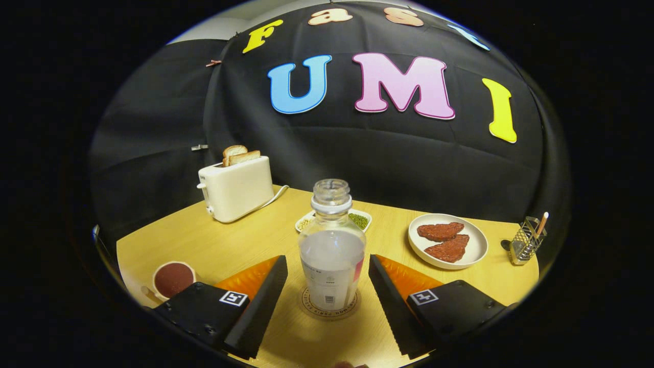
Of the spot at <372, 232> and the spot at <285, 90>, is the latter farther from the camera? Yes.
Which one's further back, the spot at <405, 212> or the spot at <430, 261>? The spot at <405, 212>.
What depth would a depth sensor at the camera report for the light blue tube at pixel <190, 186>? This image doesn't seem to have a light blue tube in it.
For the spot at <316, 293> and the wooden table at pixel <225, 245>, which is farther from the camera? The wooden table at pixel <225, 245>.
